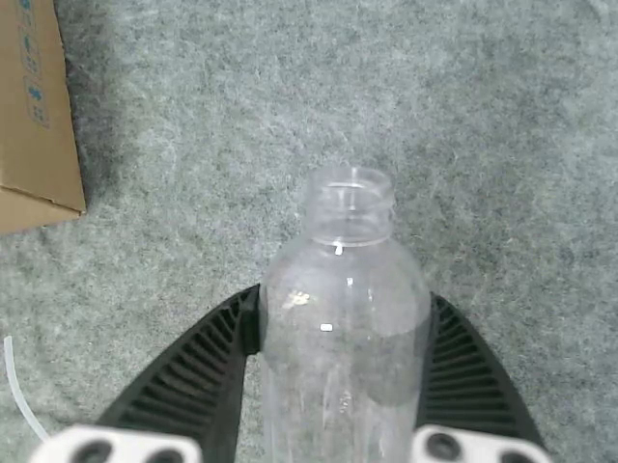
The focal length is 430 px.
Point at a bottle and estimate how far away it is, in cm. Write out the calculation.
Position in the image: (346, 301)
Edges: (260, 314), (429, 314)
Size in the image = 429 − 260 = 169 px
Actual size ≈ 4.6 cm
Distance = focal length × actual size / size in the image = 430 × 4.6 / 169 = 11.7 cm
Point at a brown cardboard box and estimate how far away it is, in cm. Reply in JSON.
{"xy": [42, 193], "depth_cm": 17.7}
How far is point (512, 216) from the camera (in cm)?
20.3
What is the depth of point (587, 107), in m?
0.209
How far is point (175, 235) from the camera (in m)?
0.209
